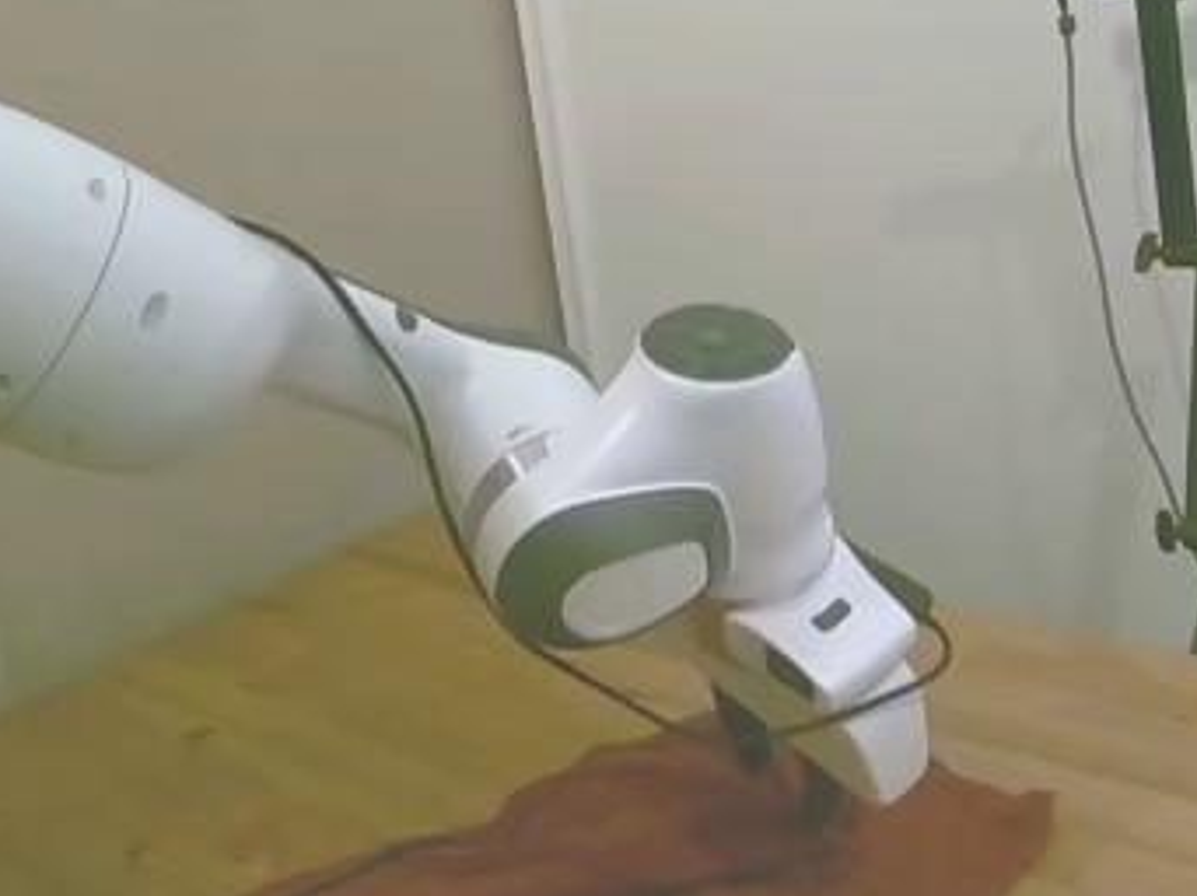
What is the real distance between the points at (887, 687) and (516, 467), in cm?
21.5
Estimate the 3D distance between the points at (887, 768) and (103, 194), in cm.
44.8
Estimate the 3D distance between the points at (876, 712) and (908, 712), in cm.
2.0
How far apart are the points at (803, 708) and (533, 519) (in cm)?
20.4
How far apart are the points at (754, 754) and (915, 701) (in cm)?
17.5
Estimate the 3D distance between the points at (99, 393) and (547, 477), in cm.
20.7
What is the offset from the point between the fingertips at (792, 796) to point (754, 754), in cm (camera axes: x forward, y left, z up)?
0.0, 2.3, 2.5
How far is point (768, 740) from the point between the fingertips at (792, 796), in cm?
3.5
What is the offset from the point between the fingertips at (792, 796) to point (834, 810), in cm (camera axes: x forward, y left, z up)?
-3.3, -2.1, 0.3
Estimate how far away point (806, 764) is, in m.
0.755
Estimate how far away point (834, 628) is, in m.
0.666
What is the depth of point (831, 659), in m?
0.655
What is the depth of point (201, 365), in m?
0.474
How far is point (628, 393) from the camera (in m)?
0.613
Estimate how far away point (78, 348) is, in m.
0.447
